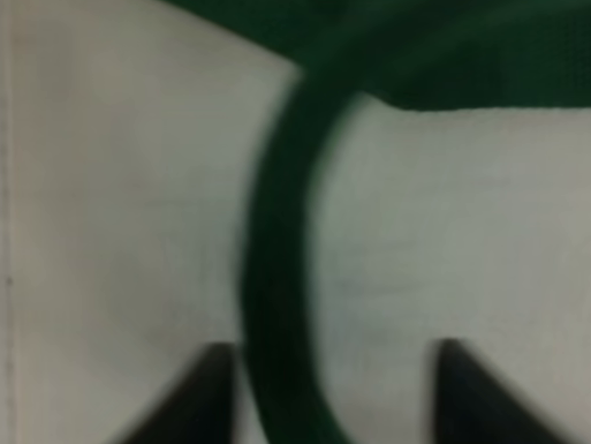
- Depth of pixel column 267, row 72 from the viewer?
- ~9.4 inches
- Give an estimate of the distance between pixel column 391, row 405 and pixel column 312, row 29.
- ~5.3 inches
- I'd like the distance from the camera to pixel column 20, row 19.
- ~8.9 inches
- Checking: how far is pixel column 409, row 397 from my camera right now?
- ~9.9 inches
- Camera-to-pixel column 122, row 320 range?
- ~9.3 inches
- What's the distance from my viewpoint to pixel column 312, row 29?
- ~9.3 inches
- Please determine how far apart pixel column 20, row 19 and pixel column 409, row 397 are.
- ~7.2 inches
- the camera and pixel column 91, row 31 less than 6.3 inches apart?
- No
